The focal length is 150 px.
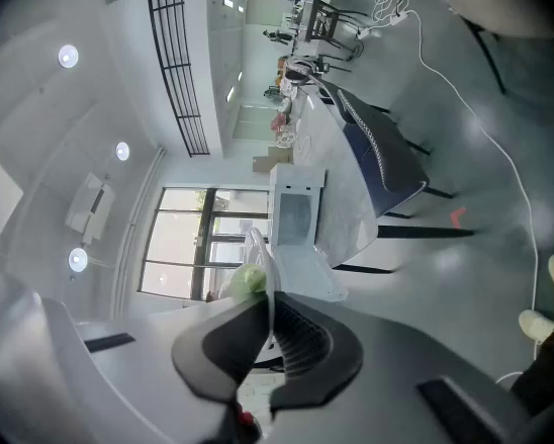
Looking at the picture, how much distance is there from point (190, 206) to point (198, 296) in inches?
107.59

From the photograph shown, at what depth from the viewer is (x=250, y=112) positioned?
5.38 m

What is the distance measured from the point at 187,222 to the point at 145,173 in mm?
2323

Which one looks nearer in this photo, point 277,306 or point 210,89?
point 277,306

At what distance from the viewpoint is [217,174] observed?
4.63 metres

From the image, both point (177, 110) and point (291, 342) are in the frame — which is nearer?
point (291, 342)

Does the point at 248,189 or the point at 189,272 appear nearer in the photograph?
the point at 189,272

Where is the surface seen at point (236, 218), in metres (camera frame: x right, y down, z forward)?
(-1.242, -0.092, 4.540)

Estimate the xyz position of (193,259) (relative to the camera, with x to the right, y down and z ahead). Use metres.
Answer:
(-2.352, 1.056, 3.935)

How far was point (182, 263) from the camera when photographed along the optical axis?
3.82 metres

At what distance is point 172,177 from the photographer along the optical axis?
4.39m

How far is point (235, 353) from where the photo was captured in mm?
67

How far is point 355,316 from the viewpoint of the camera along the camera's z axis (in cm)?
6.8

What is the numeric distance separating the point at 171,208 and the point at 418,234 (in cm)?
558.1

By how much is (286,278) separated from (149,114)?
5582mm

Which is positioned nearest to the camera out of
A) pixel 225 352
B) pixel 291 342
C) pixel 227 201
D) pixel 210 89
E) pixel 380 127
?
pixel 225 352

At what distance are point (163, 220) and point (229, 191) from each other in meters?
2.36

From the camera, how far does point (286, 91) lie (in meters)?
2.46

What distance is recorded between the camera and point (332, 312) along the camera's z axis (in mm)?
75

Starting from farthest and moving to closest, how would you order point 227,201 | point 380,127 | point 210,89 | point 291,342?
1. point 227,201
2. point 210,89
3. point 380,127
4. point 291,342

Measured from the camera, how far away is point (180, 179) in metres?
4.40

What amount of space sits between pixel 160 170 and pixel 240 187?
9.809ft

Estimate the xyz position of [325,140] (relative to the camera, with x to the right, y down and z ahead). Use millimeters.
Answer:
(258, -441, 745)
